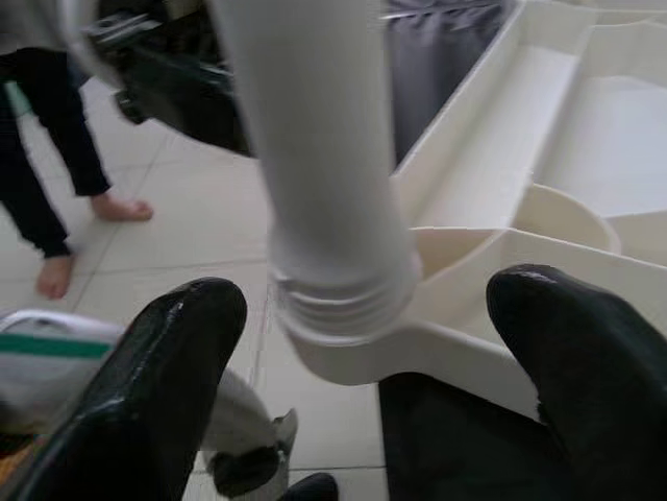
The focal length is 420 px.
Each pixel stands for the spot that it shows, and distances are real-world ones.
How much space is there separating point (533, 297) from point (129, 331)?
0.254 ft

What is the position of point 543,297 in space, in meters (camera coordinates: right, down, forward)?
(0.041, 0.010, 0.081)

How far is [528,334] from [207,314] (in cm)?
6.4

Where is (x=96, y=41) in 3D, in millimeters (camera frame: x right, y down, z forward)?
(-70, -61, 126)

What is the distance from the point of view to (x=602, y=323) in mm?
68

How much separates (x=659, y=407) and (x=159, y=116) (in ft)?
0.449

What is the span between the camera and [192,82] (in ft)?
0.373

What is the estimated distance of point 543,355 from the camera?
0.084 meters

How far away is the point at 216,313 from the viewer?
0.076 metres

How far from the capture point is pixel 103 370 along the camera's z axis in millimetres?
65

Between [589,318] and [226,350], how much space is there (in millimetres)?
70

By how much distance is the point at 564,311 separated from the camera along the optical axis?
0.076 m

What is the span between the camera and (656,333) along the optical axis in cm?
6.4

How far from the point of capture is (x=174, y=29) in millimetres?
128

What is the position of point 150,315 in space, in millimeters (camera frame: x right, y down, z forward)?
(-34, 13, 79)

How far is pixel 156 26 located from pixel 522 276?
0.123 meters

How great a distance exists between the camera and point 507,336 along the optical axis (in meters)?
0.096

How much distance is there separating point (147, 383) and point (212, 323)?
0.017m
